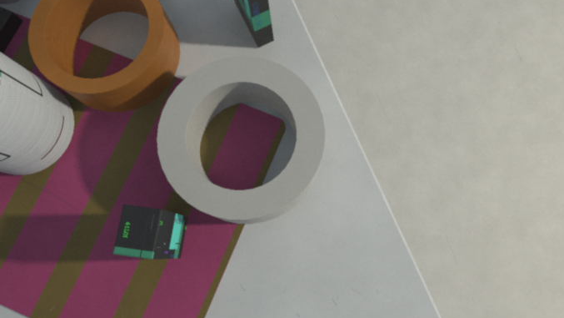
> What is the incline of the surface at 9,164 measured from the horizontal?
Around 90°.
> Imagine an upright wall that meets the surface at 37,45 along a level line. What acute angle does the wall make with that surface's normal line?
Around 0°.
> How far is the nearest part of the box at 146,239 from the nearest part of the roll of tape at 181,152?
Around 1 centimeter.
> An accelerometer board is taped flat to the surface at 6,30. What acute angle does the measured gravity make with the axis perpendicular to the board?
Around 89°.
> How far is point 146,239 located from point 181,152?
Around 6 centimeters.
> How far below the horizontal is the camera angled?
Around 79°.
